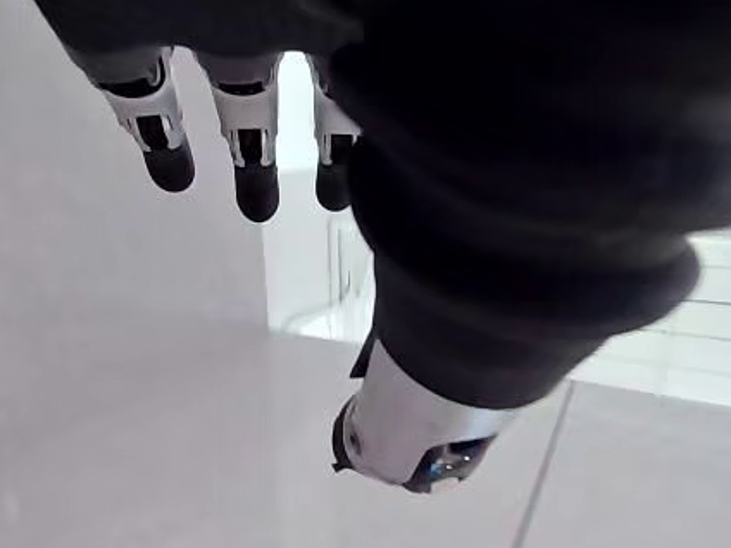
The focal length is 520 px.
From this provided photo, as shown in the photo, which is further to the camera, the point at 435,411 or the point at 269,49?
the point at 435,411

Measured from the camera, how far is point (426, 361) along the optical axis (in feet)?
0.400

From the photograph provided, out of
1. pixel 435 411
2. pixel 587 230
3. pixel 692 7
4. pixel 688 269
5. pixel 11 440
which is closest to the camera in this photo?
pixel 692 7

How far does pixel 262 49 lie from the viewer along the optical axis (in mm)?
73

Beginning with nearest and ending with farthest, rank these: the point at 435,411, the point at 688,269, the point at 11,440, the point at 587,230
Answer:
the point at 587,230 < the point at 688,269 < the point at 435,411 < the point at 11,440

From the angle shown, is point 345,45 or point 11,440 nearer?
point 345,45

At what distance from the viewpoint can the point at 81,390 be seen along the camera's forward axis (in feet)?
2.322

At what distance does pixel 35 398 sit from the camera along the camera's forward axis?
25.74 inches

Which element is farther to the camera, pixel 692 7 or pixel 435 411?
pixel 435 411

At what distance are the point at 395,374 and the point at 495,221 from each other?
72mm

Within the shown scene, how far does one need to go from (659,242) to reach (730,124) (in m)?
0.034

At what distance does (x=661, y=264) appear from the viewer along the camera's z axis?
0.090m

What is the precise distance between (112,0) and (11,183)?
2.240 ft

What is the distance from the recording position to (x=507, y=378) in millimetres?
117

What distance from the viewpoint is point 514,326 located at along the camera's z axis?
0.094 metres

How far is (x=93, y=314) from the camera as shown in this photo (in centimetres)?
71.1

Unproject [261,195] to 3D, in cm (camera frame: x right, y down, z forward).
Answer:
(-4.1, -3.1, 20.2)

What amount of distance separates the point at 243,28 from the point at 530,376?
9.0 cm

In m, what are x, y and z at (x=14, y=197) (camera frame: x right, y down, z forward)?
(-0.434, -0.094, 0.612)

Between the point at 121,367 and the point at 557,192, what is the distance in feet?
2.661

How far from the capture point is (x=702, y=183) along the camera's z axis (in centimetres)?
7.0

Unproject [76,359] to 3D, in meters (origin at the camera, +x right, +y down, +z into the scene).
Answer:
(-0.402, 0.119, 0.695)

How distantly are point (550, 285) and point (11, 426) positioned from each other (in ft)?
2.464
